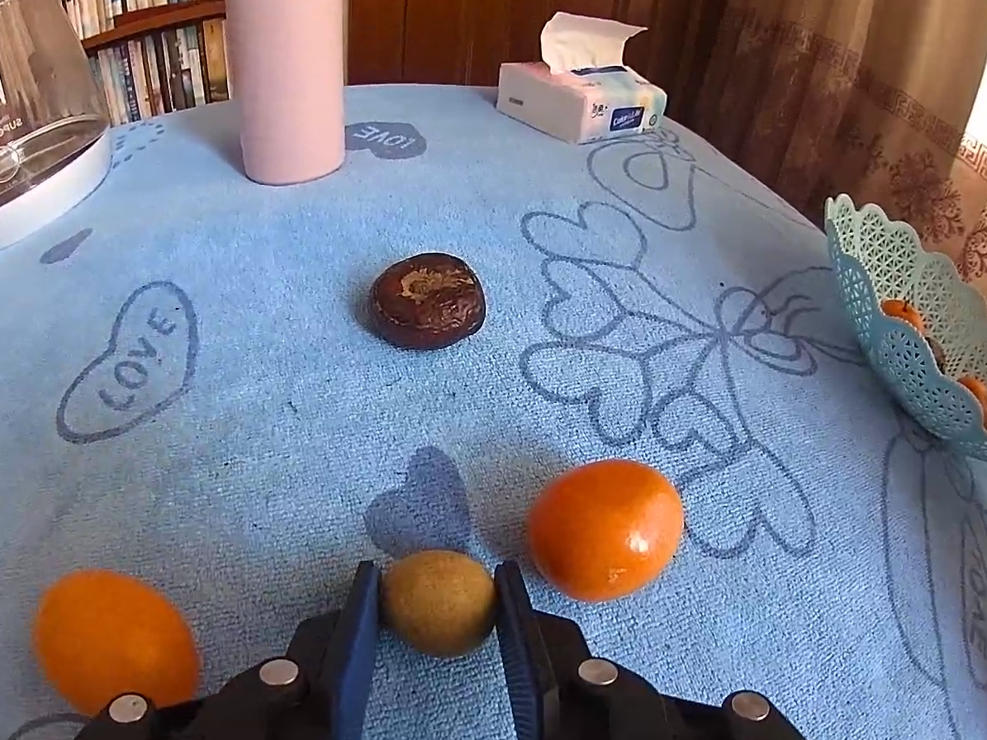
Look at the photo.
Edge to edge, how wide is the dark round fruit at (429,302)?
about 40 millimetres
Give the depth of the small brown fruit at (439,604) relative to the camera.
about 107 millimetres
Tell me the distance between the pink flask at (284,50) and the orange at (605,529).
about 263 millimetres
